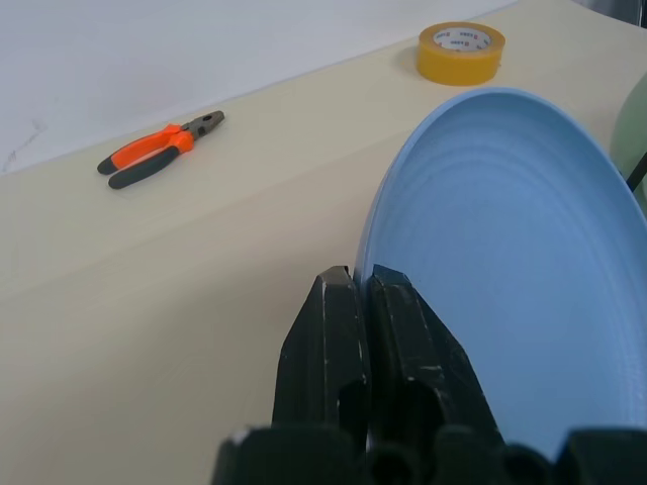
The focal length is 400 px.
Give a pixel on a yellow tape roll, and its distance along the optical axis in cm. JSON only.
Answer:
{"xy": [461, 53], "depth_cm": 46.2}

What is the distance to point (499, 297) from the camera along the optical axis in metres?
0.147

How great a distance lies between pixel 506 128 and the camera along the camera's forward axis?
0.156 m

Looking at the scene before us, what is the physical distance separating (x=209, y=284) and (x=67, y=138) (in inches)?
10.32

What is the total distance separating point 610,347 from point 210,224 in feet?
0.958

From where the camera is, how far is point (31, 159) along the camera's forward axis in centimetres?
41.4

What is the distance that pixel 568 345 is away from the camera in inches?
6.43

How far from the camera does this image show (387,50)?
21.46 inches

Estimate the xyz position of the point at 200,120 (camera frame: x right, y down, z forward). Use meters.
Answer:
(-0.132, -0.134, 0.426)

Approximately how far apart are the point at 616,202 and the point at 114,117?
459 millimetres

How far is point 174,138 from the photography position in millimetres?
402

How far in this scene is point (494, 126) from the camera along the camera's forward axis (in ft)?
0.502

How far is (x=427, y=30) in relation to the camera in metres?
0.499

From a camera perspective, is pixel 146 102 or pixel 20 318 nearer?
pixel 20 318

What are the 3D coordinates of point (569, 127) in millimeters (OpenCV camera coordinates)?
(104, -49, 165)

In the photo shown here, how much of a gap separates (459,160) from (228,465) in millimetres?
128

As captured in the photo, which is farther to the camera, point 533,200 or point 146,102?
point 146,102

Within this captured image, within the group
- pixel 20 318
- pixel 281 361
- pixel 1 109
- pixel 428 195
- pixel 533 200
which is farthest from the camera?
pixel 1 109
